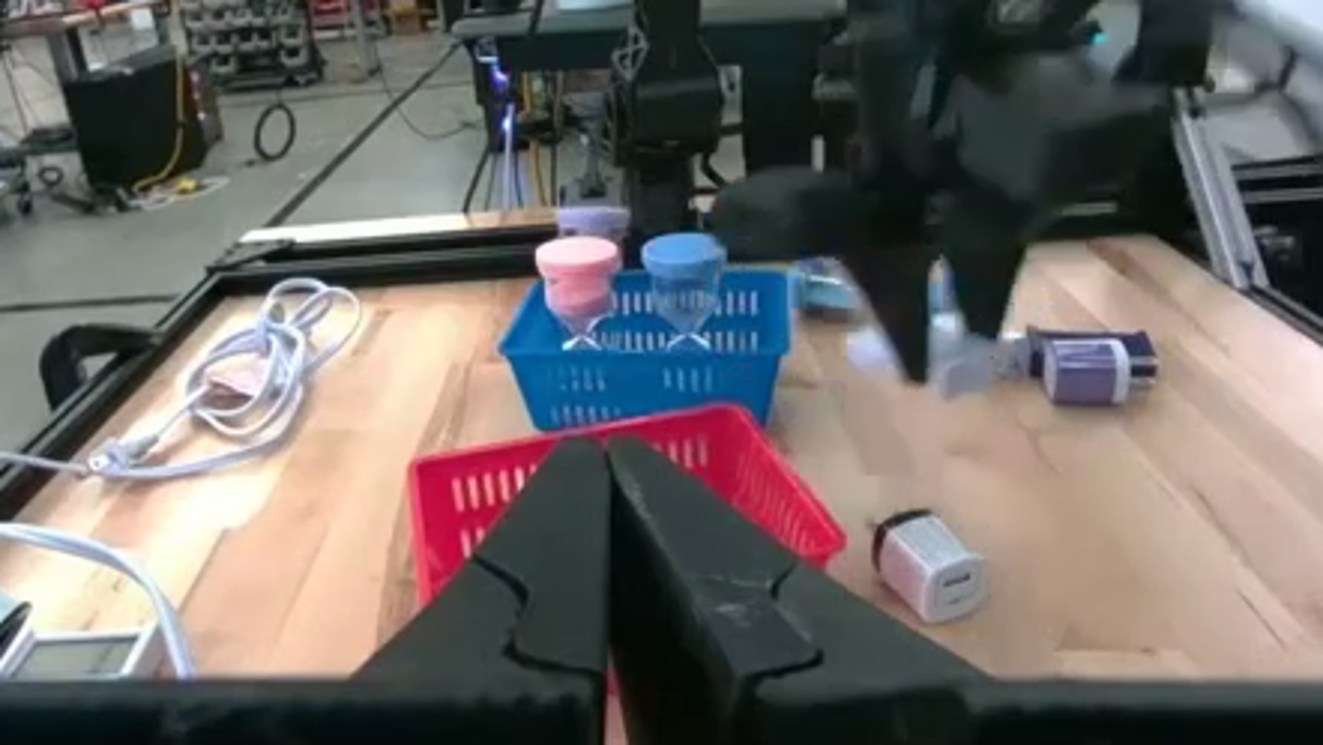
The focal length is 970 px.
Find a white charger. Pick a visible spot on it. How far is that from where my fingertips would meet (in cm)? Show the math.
Where the fingertips would meet: pixel (610, 474), depth: about 11.0 cm
White charger: pixel (926, 566), depth: about 36.9 cm
Forward = object depth - fingertip depth = 36.9 - 11.0 = 25.9 cm
Right of the fingertips: about 14.5 cm
Down from the fingertips: about 8.1 cm
Straight-line distance = sqrt(forward^2 + right^2 + down^2) = sqrt(25.9^2 + 14.5^2 + 8.1^2) = 30.8 cm
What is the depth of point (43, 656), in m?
0.397
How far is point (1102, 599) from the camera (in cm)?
37.6
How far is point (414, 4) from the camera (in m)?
5.134
